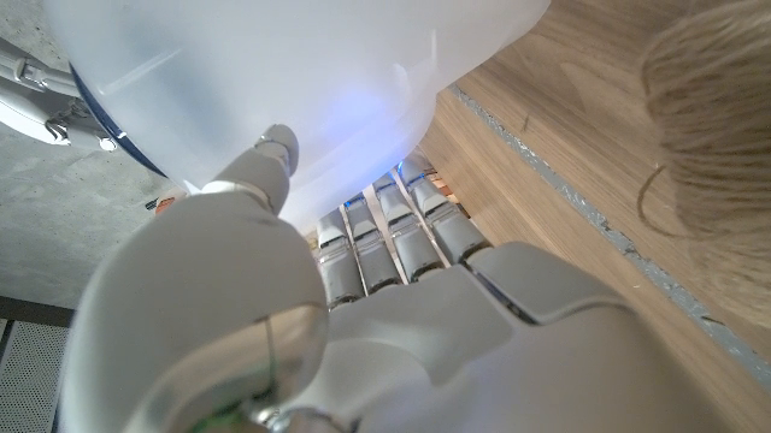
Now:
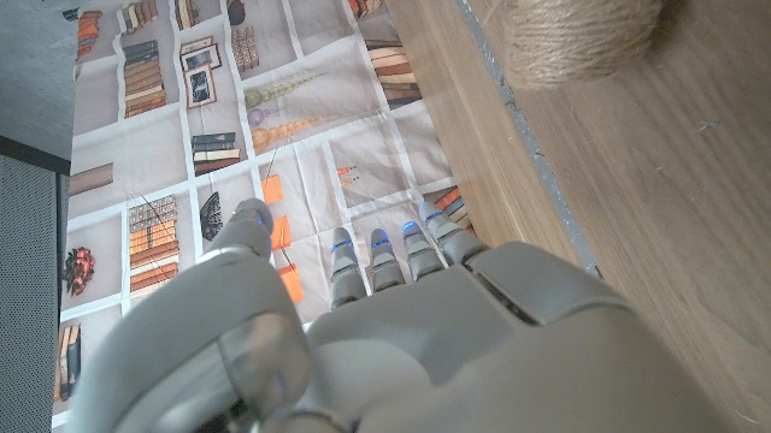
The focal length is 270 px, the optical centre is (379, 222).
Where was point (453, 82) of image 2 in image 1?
[517, 211]
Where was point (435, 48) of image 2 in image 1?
[484, 179]
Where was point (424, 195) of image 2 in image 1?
hidden
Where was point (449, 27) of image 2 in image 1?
[503, 165]
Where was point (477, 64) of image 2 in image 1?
[555, 202]
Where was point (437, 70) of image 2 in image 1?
[490, 197]
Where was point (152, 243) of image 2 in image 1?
out of view
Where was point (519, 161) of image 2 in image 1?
[665, 317]
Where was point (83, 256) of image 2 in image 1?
out of view
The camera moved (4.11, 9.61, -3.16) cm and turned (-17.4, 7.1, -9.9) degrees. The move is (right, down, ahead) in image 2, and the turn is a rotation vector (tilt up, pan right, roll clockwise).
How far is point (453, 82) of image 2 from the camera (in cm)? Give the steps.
Match in image 1: (517, 211)
Lens distortion: small, but non-square pixels can throw off triangulation
Depth by eye ~ 40.7 cm
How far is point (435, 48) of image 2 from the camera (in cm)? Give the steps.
Match in image 1: (484, 179)
Lens distortion: small, but non-square pixels can throw off triangulation
Depth by eye ~ 43.8 cm
